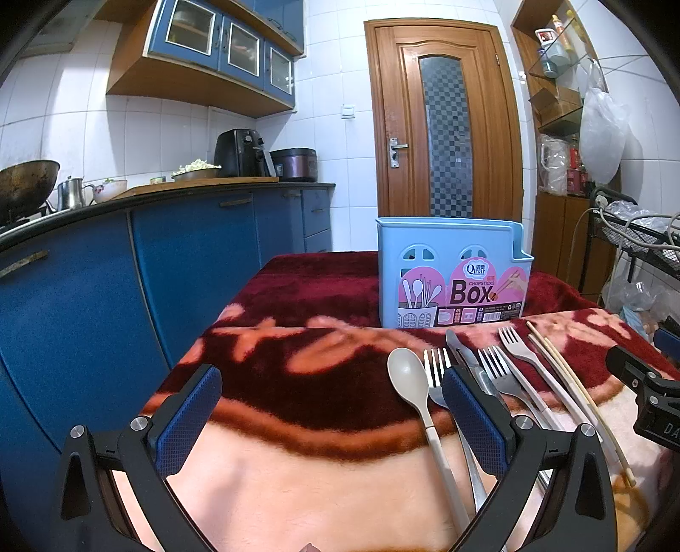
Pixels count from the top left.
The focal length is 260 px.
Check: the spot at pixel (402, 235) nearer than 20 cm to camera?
Nope.
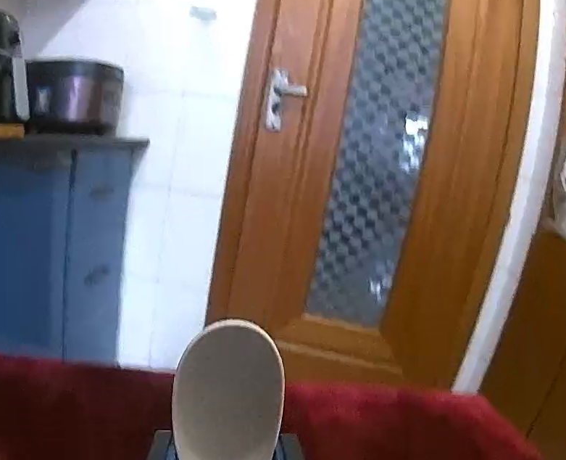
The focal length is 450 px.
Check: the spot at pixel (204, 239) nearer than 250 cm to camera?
Yep.
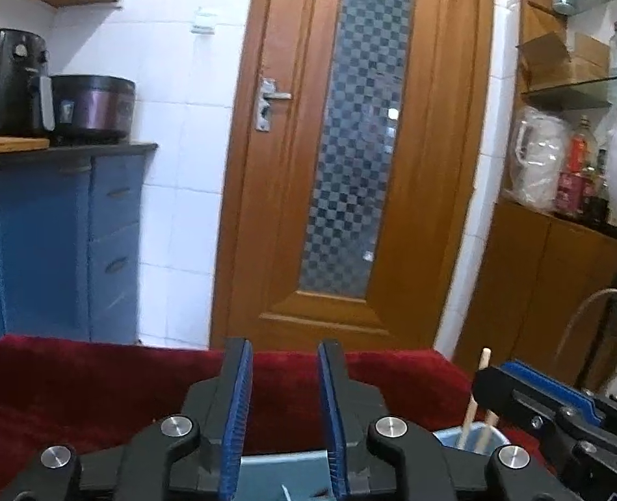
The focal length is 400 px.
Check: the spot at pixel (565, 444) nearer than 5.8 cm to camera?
Nope.
